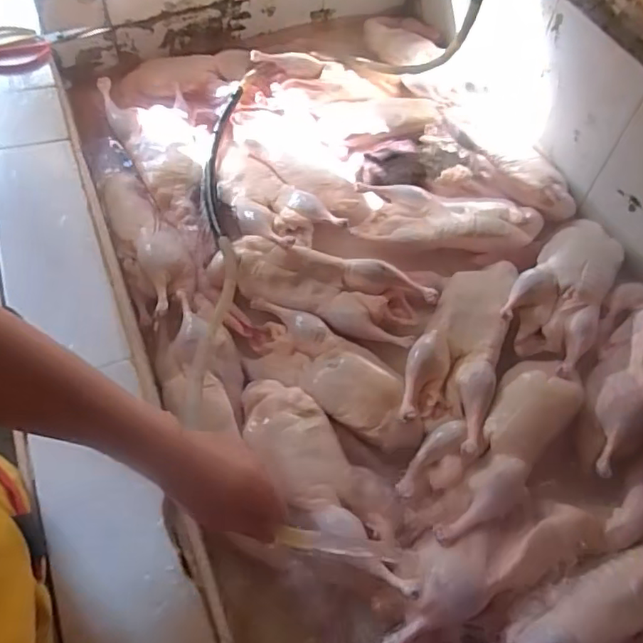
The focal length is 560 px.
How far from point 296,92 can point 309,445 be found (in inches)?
24.83

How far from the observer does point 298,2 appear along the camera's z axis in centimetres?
102.1

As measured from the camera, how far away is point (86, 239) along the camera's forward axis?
2.027 ft

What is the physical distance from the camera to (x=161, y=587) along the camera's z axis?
1.466 feet

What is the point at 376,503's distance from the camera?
0.640m

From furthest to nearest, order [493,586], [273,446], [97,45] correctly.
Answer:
[97,45]
[273,446]
[493,586]

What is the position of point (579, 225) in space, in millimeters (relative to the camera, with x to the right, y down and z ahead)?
(402, -152, 854)

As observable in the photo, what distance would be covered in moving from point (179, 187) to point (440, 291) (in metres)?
0.414

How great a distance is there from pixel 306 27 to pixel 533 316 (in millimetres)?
709

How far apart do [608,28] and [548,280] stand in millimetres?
357

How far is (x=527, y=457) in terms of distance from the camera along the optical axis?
2.147 feet

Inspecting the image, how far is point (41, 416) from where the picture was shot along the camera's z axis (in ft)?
1.243

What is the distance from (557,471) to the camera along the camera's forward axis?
647 millimetres

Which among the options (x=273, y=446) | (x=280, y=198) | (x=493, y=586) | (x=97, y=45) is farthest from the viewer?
(x=97, y=45)

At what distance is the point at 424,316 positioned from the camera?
30.72 inches

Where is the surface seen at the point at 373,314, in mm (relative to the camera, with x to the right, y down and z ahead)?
(71, -11, 763)

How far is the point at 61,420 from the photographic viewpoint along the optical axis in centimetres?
38.2

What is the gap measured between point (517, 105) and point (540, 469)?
0.716m

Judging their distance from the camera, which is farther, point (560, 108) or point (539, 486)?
point (560, 108)

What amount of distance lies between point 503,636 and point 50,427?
0.461 m

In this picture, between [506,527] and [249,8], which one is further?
[249,8]

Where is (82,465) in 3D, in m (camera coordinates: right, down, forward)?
(-0.202, 0.121, 0.496)
